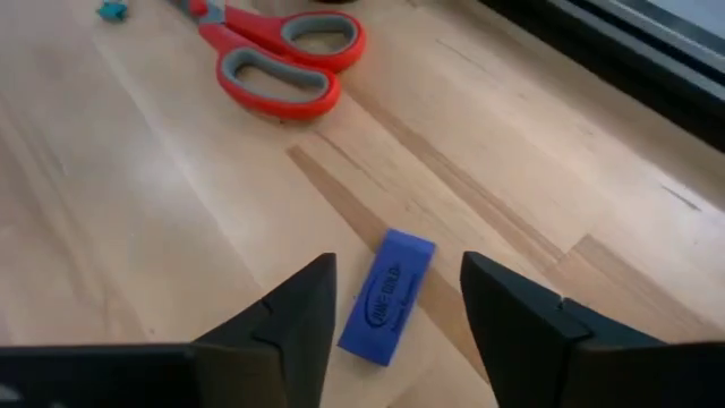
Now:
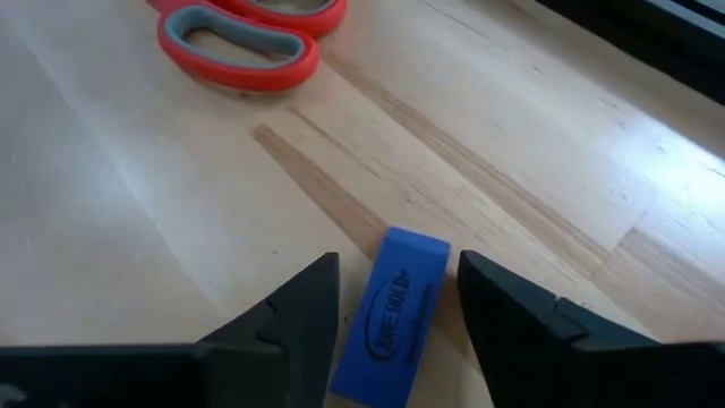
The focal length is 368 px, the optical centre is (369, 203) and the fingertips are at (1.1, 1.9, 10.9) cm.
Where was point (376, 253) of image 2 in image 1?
[378, 249]
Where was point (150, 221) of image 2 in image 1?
[213, 220]
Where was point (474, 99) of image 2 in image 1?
[467, 125]
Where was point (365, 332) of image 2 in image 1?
[365, 307]
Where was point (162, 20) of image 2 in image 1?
[219, 61]
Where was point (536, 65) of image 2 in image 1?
[522, 92]
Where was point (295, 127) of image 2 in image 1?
[320, 147]
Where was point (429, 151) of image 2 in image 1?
[427, 170]
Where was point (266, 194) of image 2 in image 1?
[297, 200]
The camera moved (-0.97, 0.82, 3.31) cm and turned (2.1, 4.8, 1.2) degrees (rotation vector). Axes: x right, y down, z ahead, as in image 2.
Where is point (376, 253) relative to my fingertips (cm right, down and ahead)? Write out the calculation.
In image 1: (378, 249)
Lens distortion: small
With the camera's turn undone = (378, 249) rotated by (-2.1, -4.8, -1.2) degrees = (348, 263)
Parallax in x = 348 − 376 = -28 px
Pixels from centre = 348 − 369 = -21 px
Depth = (focal length × move right − pixels from centre × move ahead) ÷ parallax = (368 × (-0.97) − (-21) × 3.31) ÷ (-28) = (-356.96 − (-69.51)) ÷ (-28) = -287.45 ÷ (-28) = 10.3 cm
Right of the camera = (x − centre x) × depth ÷ focal length = (376 − 369) × 10.3 ÷ 368 = 0.2 cm
Down from the camera = (y − centre y) × depth ÷ focal length = (253 − 203) × 10.3 ÷ 368 = 1.4 cm
Offset = (right, down, depth) − fingertips = (0.2, 1.4, 10.3) − (1.1, 1.9, 10.9) = (-0.9, -0.5, -0.6) cm
Between the fingers? yes
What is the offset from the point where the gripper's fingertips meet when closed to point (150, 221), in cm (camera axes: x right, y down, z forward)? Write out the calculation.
In image 1: (213, 220)
Lens distortion: small
With the camera's turn undone = (213, 220) rotated by (-2.1, -4.8, -1.2) degrees = (175, 238)
Parallax in x = 175 − 150 = 25 px
Pixels from centre = 175 − 369 = -194 px
Depth = (focal length × move right − pixels from centre × move ahead) ÷ parallax = (368 × (-0.97) − (-194) × 3.31) ÷ 25 = (-356.96 − (-642.14)) ÷ 25 = 285.18 ÷ 25 = 11.4 cm
Right of the camera = (x − centre x) × depth ÷ focal length = (150 − 369) × 11.4 ÷ 368 = -6.8 cm
Down from the camera = (y − centre y) × depth ÷ focal length = (221 − 203) × 11.4 ÷ 368 = 0.6 cm
Offset = (right, down, depth) − fingertips = (-6.8, 0.6, 11.4) − (1.1, 1.9, 10.9) = (-7.9, -1.3, 0.5) cm
Between the fingers? no
